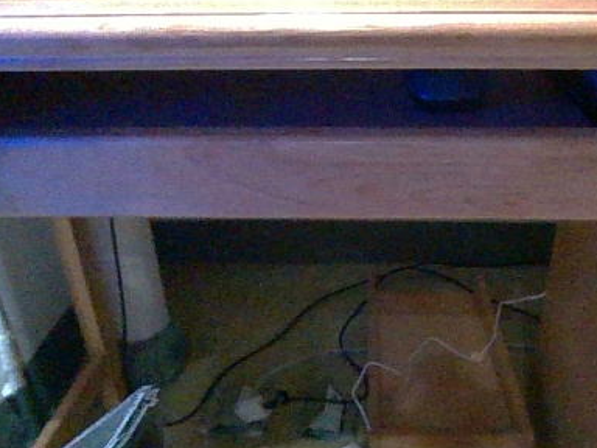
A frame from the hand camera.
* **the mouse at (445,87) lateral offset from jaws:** right: 3.7 centimeters
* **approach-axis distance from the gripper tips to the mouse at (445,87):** 26.3 centimeters
